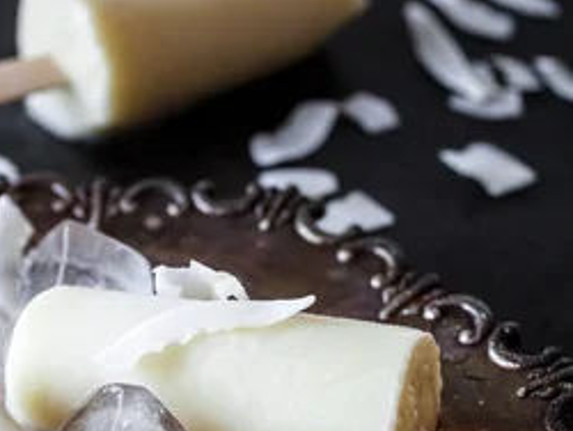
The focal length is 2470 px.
Give the true size of the coconut flake at (193, 326) along its longest axis. No need to be exact. Don't use digits. Four centimetres
